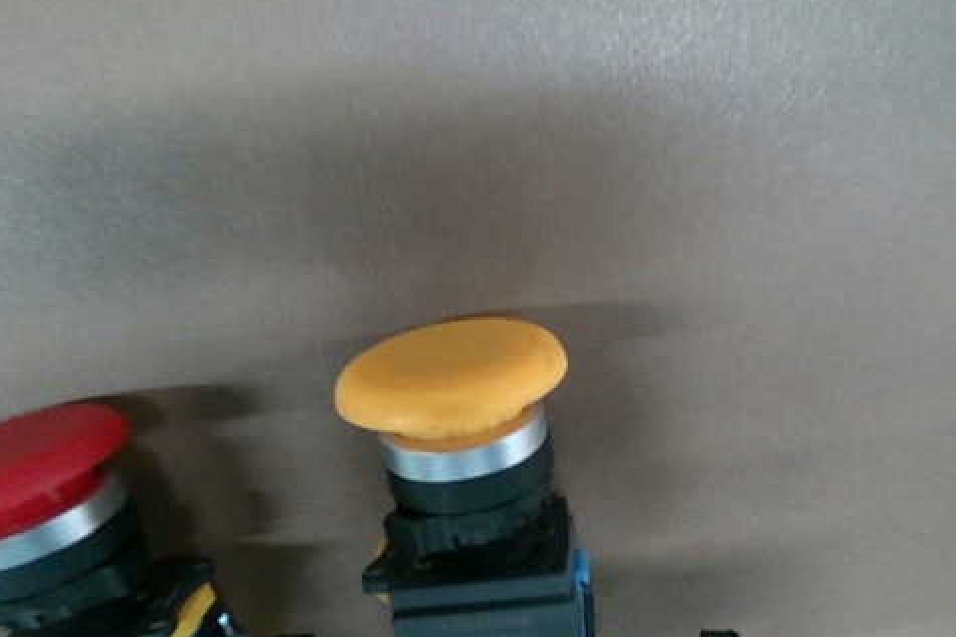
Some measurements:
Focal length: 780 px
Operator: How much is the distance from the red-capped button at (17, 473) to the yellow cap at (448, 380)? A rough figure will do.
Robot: 8 cm
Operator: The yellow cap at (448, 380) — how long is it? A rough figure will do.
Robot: 4 cm
